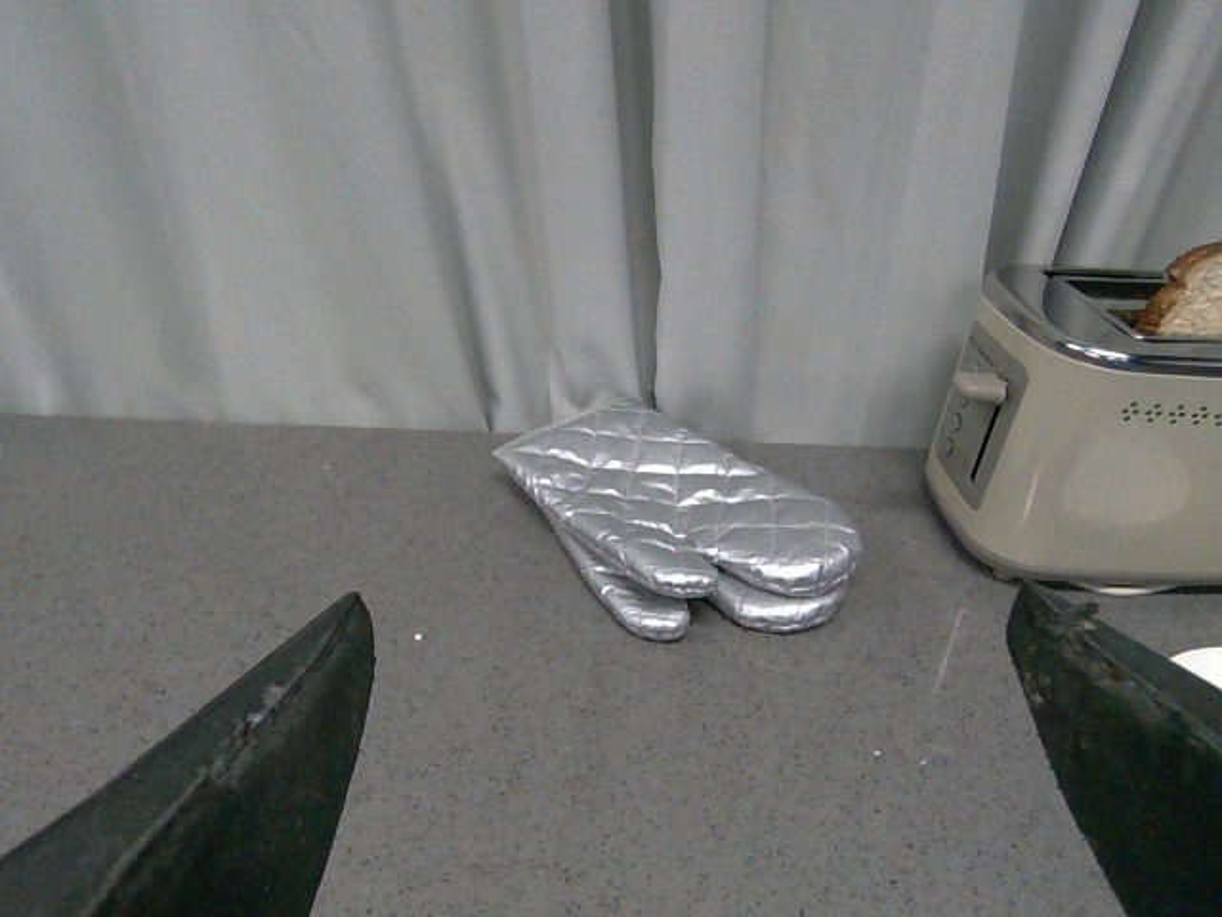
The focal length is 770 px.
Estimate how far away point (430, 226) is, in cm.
60.2
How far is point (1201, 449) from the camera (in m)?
0.451
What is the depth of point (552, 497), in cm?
55.5
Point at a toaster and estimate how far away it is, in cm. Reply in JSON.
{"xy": [1075, 469], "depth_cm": 47.2}
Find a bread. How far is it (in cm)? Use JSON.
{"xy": [1186, 310], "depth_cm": 46.4}
